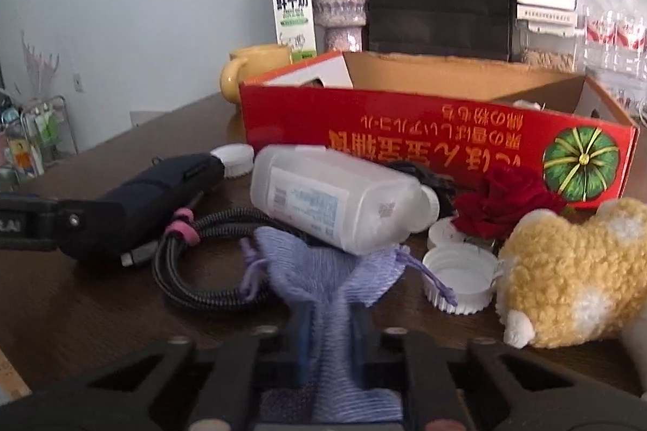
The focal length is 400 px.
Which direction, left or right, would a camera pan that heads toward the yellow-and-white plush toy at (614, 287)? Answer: right
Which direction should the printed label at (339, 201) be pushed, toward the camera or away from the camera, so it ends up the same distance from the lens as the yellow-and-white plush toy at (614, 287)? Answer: toward the camera
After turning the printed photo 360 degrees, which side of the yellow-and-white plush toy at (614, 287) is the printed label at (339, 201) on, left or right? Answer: left
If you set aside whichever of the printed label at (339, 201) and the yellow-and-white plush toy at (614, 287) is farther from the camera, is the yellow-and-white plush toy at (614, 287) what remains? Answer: yes
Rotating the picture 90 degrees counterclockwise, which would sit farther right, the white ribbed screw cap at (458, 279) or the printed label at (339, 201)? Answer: the white ribbed screw cap
